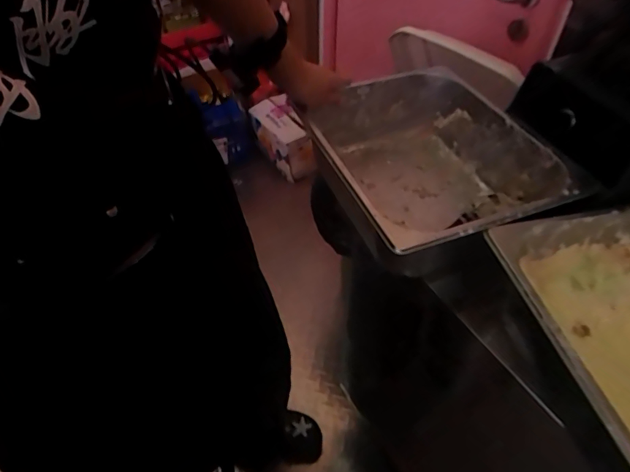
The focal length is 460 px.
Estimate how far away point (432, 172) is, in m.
0.556
